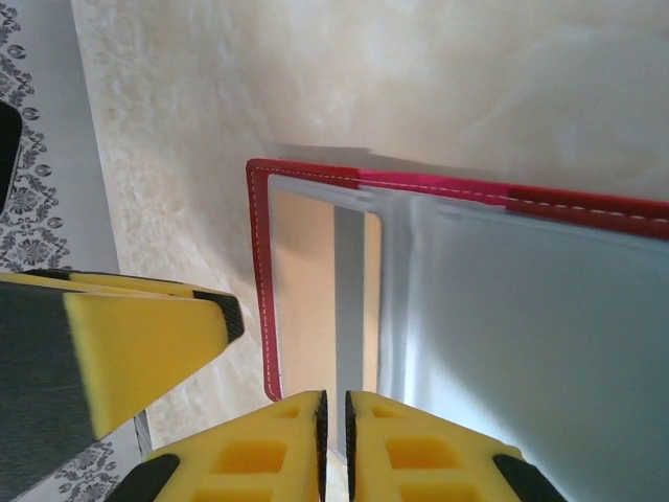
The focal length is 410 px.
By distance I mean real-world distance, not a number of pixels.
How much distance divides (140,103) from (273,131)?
0.164m

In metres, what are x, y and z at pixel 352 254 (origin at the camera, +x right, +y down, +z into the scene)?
(0.006, 0.000, 0.128)

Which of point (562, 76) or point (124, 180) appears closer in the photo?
point (562, 76)

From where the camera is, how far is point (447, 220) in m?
0.099

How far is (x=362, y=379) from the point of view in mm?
138

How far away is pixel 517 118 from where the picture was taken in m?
0.081

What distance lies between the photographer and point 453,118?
3.61 inches

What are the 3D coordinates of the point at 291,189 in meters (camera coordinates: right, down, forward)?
(-0.016, -0.023, 0.147)

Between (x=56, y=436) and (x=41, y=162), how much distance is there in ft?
1.514

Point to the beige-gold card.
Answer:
(304, 304)

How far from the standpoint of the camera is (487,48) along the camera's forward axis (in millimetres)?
82

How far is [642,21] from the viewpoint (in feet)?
0.206

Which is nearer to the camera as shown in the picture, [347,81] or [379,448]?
[379,448]

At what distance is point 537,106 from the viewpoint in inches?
3.04

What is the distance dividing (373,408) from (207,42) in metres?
0.166

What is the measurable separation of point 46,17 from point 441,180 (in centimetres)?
51.2

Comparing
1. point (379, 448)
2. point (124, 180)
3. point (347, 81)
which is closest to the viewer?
point (379, 448)

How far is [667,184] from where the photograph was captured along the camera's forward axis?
0.212 feet
